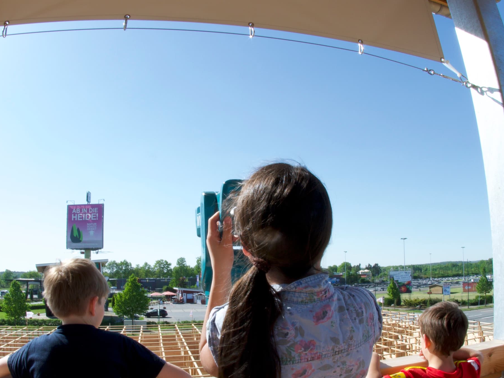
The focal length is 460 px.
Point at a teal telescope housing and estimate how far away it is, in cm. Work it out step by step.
Pixel: (202, 228)
Edges: (209, 293), (222, 183)
Size in the image = sqrt((222 - 209)**2 + (293 - 183)**2) = 111 px
True size ~ 32.1 cm
Depth = focal length * true size / size in the image = 460 * 32.1 / 111 = 133.0 cm
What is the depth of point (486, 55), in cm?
202.8
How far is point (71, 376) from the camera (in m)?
1.321
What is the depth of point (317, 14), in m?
2.348
